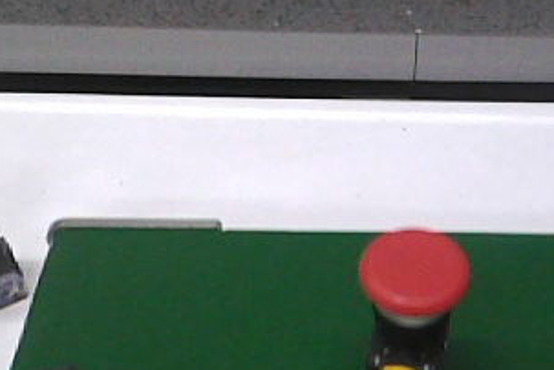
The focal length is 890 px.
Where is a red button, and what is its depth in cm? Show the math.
Pixel: (414, 270)
Endpoints: (361, 272), (468, 272)
Size in the image = 468 - 361 = 107 px
Real size ~ 3.7 cm
Distance = focal length * real size / size in the image = 890 * 3.7 / 107 = 30.8 cm
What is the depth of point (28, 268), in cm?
48.1
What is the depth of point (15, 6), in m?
0.522
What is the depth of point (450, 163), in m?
0.536
